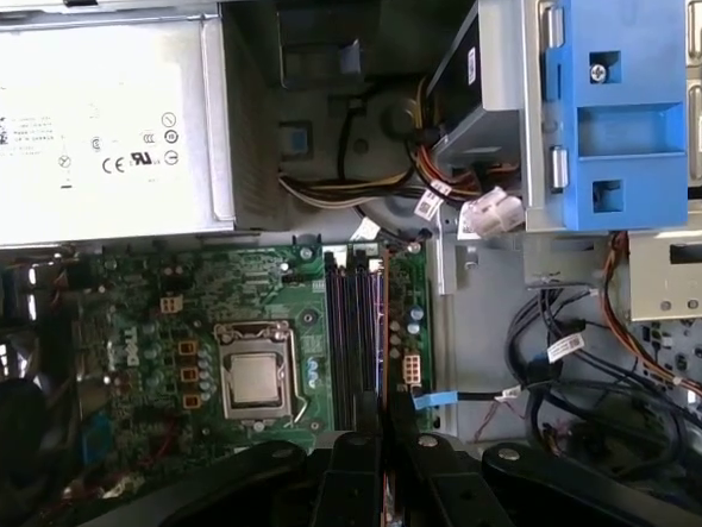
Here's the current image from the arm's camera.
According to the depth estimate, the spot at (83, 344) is 12.5 inches from the camera.
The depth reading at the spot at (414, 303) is 12.5 inches.
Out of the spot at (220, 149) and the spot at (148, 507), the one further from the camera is the spot at (220, 149).
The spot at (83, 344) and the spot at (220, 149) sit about 8.8 inches from each other.
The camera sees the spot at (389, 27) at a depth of 8.1 inches.
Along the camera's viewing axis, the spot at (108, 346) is 12.5 inches out.
